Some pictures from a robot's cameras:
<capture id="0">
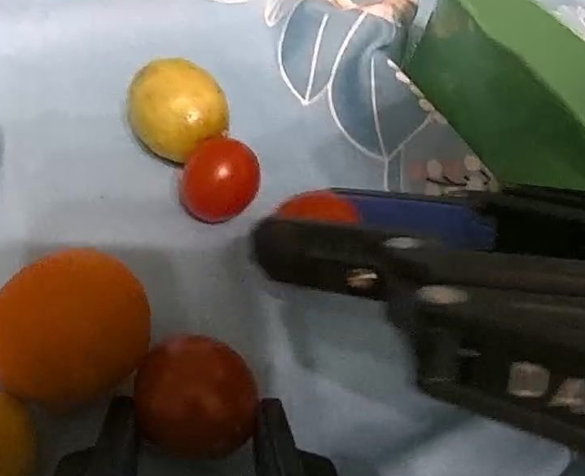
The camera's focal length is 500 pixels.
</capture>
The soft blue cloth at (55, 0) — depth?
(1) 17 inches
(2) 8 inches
2
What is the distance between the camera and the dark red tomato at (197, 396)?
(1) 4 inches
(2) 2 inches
1
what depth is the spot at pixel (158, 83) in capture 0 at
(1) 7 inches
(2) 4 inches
1
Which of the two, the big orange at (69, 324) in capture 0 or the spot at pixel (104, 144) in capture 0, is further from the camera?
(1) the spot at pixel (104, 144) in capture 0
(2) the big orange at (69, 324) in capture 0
1
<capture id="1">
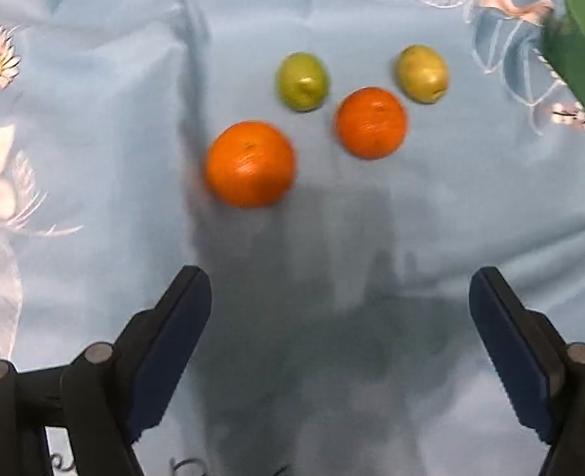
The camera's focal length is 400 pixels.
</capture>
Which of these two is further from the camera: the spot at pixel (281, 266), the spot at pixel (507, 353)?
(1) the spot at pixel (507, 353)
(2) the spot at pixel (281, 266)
2
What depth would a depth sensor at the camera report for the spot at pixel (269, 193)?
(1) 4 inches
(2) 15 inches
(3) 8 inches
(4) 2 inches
3
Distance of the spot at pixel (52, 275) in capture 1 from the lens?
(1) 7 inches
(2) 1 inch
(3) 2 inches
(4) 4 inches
1
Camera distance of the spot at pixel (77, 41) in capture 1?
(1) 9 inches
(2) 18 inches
1
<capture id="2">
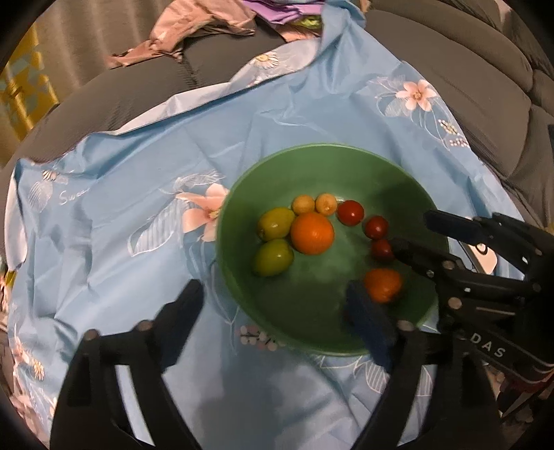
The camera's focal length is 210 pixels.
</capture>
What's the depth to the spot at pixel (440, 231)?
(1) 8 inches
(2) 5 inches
2
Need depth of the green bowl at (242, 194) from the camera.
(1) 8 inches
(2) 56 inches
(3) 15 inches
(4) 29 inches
1
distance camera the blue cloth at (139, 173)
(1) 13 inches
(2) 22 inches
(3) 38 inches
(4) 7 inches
1
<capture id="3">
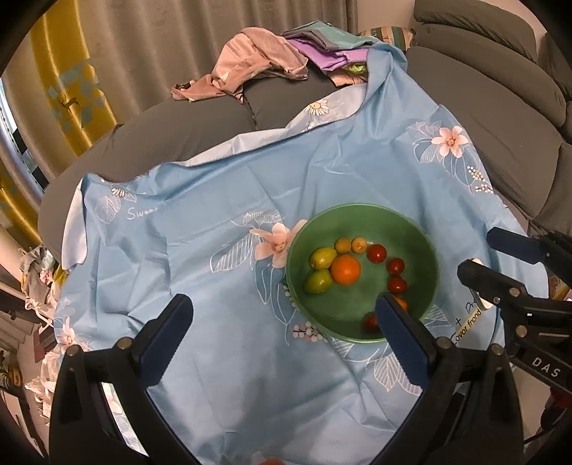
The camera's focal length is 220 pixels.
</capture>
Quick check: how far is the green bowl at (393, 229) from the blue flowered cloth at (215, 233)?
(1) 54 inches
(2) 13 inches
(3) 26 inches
2
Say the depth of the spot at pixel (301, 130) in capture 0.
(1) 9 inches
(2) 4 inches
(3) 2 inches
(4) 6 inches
1
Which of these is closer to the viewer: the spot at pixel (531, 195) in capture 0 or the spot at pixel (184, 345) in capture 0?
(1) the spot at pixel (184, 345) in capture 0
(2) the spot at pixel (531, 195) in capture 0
1
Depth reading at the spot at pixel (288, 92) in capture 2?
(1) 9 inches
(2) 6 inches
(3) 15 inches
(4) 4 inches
3
